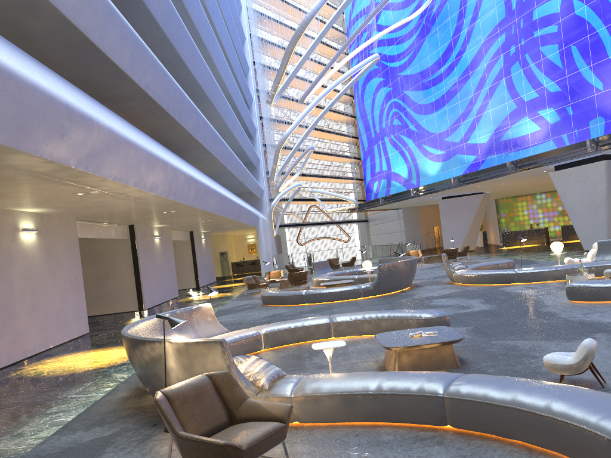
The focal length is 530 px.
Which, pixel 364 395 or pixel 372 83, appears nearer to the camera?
pixel 364 395

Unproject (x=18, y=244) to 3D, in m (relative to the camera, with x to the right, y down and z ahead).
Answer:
(-6.69, -0.07, 12.32)

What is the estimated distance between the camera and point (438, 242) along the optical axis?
50.7m

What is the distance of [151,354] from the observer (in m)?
6.06

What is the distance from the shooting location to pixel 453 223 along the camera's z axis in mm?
38029

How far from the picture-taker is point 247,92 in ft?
135

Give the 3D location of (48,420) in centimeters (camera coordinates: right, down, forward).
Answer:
(-331, 223, 681)

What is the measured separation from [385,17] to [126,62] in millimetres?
32826

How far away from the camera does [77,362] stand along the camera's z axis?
10.9 metres

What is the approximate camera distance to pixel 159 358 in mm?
5964

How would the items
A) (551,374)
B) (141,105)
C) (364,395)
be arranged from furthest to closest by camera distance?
(141,105) > (551,374) > (364,395)

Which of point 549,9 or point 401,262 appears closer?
point 401,262

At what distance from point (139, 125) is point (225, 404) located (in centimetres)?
1591

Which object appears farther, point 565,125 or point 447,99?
point 447,99

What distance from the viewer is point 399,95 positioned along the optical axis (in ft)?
128

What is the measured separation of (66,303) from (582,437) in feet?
44.5

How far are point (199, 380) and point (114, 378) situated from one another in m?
4.73

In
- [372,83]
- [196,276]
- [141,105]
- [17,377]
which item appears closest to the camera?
[17,377]

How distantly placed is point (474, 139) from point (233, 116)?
14048 mm

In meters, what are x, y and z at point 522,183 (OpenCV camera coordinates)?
(13.55, -3.98, 33.05)

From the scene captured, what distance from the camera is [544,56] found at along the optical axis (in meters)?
25.2

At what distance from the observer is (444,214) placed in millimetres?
38461

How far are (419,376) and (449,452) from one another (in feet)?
3.15
